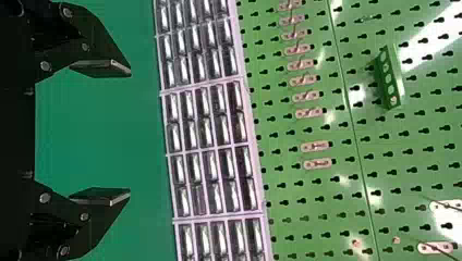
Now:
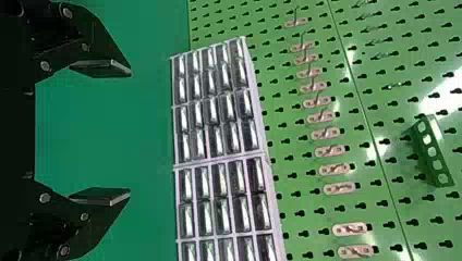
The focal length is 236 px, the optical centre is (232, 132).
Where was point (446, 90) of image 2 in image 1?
[411, 24]
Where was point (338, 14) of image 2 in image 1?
out of view
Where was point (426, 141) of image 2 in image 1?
[385, 70]
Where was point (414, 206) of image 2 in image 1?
[369, 126]
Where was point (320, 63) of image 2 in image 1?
out of view
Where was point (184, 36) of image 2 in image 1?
out of view
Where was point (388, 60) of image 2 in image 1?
out of view
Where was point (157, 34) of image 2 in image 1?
out of view
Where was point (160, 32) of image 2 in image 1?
out of view
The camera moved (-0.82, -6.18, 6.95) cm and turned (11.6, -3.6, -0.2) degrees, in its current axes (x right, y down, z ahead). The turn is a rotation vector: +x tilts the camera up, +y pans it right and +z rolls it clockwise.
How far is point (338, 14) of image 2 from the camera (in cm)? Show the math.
Match in image 1: out of view, so can't triangulate
Estimated depth ≈ 75.2 cm
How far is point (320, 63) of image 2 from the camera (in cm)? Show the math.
Match in image 1: out of view, so can't triangulate
Estimated depth ≈ 71.9 cm
